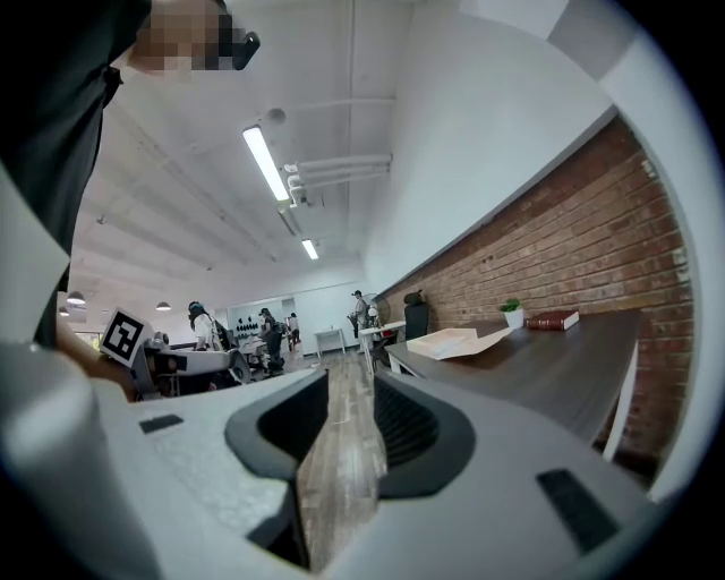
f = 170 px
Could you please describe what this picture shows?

A fisheye view past a gripper's jaws shows a bright indoor workspace with a brick wall, a dark desk holding a few items, and several people in the background.

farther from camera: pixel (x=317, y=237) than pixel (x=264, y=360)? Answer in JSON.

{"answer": true}

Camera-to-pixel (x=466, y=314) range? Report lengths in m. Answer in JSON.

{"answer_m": 1.40}

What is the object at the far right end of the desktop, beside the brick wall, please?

A dark red book.

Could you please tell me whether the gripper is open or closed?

The gripper is open.

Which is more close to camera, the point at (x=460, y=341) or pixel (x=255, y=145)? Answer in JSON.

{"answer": "point at (x=460, y=341)"}

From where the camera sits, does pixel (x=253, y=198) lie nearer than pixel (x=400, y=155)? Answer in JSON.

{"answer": false}

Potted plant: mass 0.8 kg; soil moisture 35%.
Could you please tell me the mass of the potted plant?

The potted plant has a mass of 0.8 kg.

